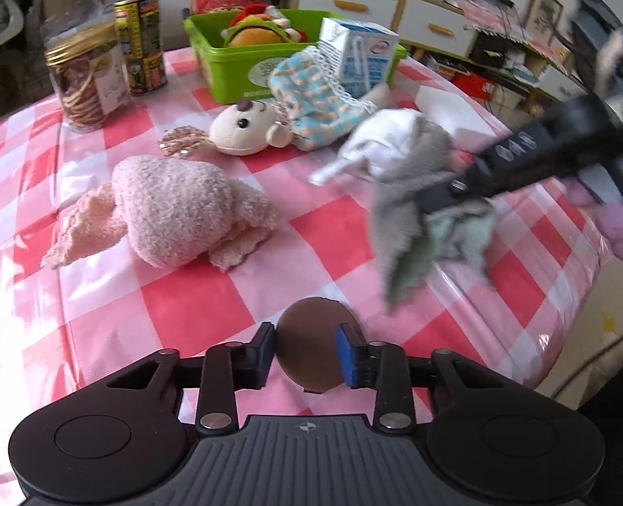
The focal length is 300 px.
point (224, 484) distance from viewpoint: 40mm
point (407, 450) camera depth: 49mm
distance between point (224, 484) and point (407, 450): 36mm
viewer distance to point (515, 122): 1179mm
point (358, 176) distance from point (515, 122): 1490mm
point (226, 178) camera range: 164mm
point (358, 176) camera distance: 241mm
